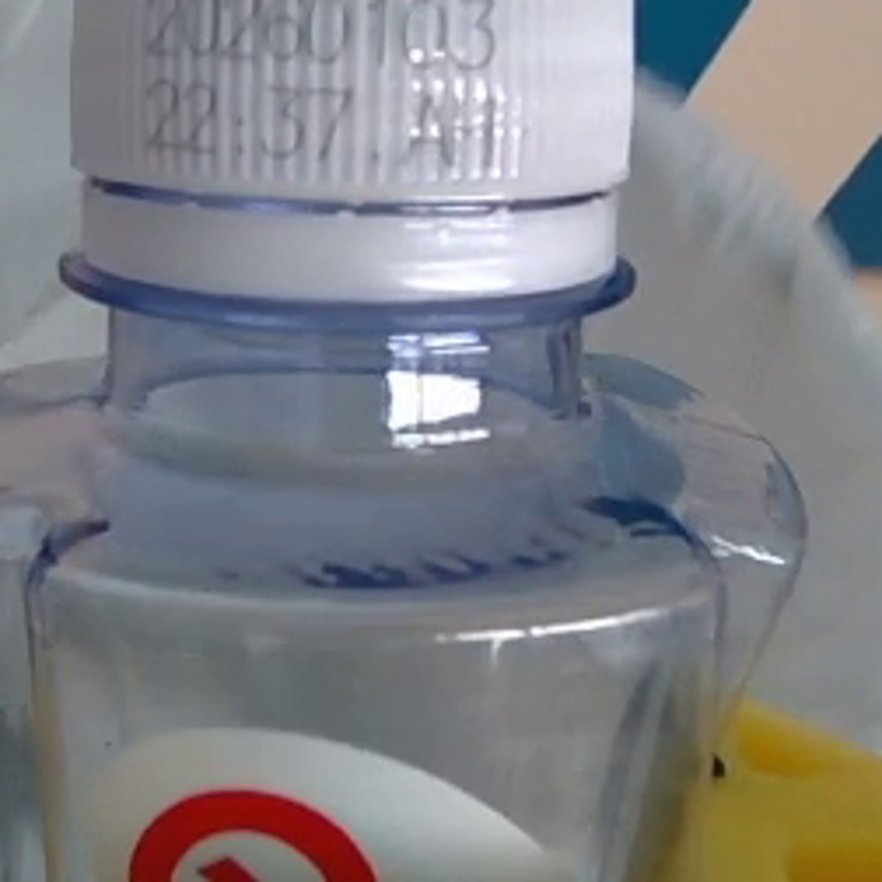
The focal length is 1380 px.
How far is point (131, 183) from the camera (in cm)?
7.8
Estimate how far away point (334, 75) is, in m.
0.07
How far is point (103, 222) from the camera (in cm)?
8.1
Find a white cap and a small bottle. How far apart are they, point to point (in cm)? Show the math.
White cap: pixel (313, 117), depth ≈ 7.3 cm
Small bottle: pixel (344, 614), depth ≈ 6.4 cm
Offset across the image ≈ 2.4 cm
Depth offset = 7.3 − 6.4 = 0.9 cm
Total distance = √(offset across the image² + depth offset²) = √(2.4² + 0.9²) = 2.6 cm
